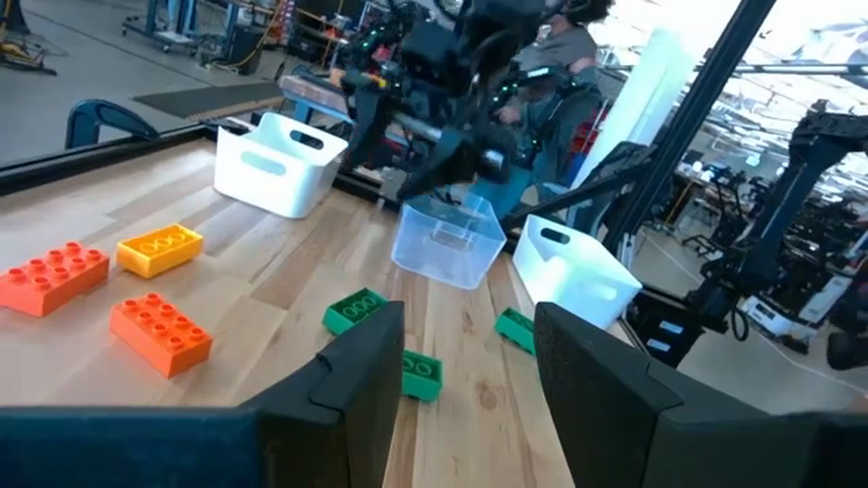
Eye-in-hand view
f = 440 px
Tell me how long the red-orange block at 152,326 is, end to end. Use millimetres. 69
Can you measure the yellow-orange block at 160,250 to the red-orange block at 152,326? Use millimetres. 108
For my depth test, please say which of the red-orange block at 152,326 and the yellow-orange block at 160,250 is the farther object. yellow-orange block
